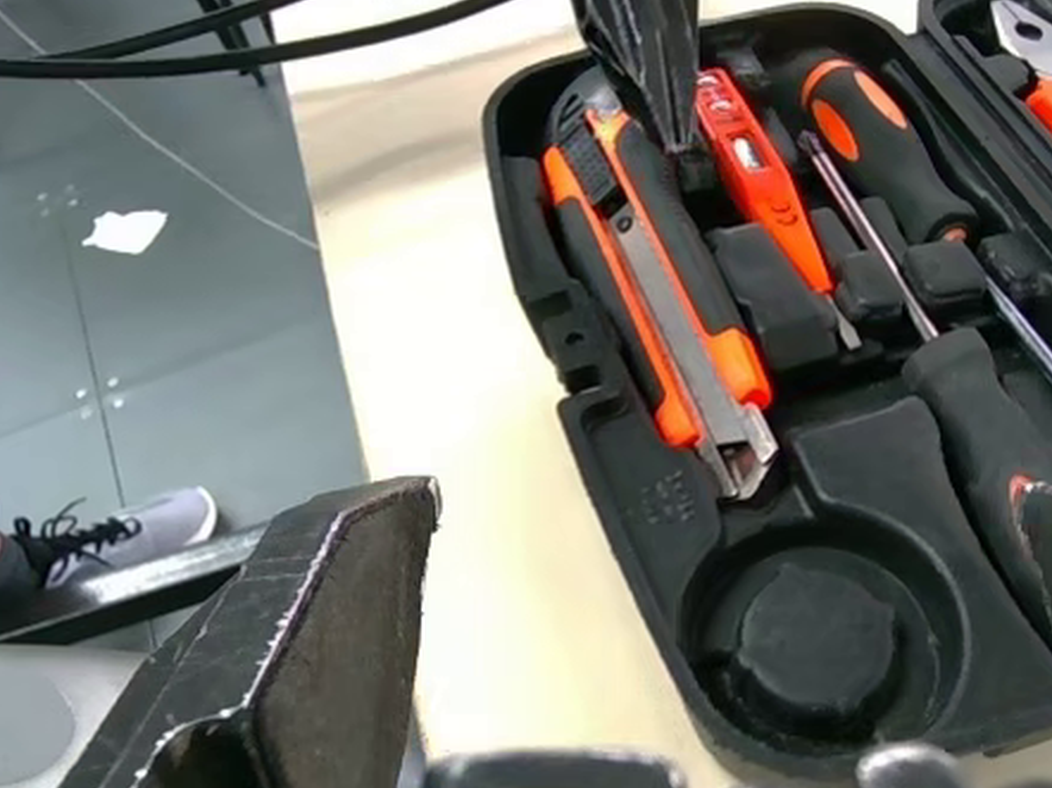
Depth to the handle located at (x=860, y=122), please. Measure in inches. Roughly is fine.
11 inches
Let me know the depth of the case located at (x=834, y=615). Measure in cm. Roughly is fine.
20 centimeters
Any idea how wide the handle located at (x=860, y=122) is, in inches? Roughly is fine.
1 inch
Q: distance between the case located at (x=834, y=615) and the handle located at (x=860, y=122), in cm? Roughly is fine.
16 centimeters
